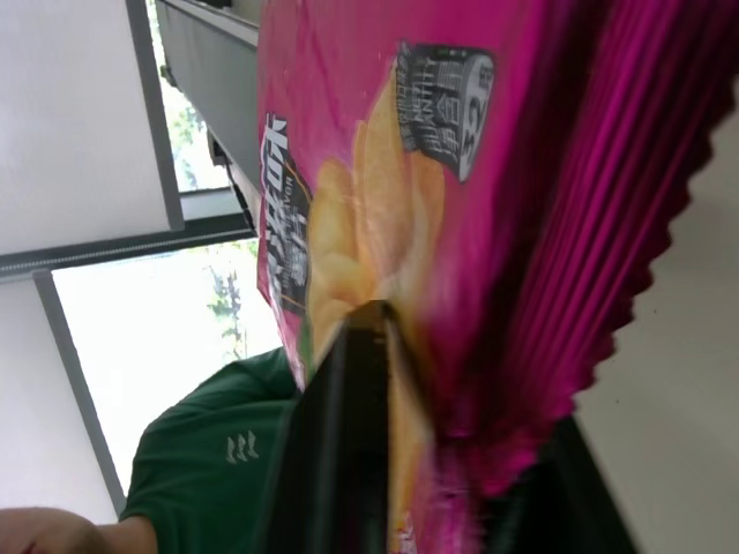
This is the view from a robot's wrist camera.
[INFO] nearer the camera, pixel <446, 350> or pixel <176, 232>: Pixel <446, 350>.
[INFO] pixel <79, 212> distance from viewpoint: 89.6 centimeters.
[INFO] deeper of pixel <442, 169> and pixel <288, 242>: Pixel <288, 242>.
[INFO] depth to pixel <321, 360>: 7.4 centimeters.
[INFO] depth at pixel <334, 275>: 12.7 centimeters.
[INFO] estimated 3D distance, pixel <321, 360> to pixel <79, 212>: 101.2 centimeters.
